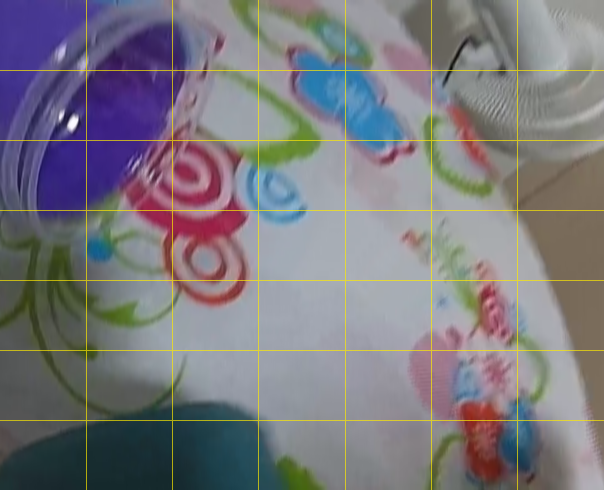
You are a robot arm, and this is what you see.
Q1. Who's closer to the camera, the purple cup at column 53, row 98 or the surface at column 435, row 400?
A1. purple cup at column 53, row 98

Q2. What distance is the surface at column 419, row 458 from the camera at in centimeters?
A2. 17.9

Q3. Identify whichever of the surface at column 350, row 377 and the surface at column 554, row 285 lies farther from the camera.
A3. surface at column 554, row 285

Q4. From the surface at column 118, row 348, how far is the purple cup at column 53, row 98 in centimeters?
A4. 7.6

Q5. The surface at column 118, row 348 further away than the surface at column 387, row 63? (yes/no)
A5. No

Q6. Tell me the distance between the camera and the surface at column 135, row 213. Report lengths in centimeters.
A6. 16.7

